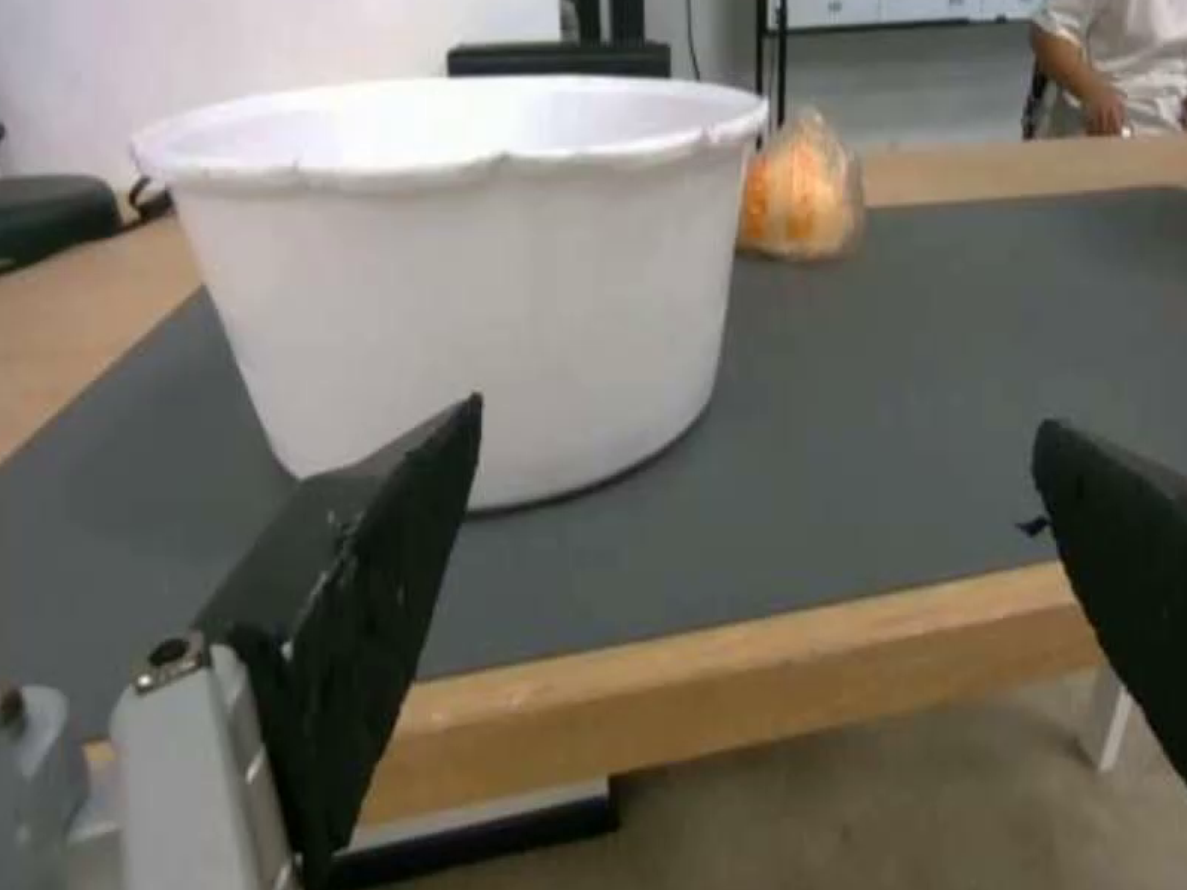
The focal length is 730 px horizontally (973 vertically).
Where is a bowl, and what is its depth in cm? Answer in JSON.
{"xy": [461, 263], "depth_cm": 22.1}
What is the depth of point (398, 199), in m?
0.210
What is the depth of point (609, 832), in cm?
109.3
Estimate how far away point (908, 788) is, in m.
1.151
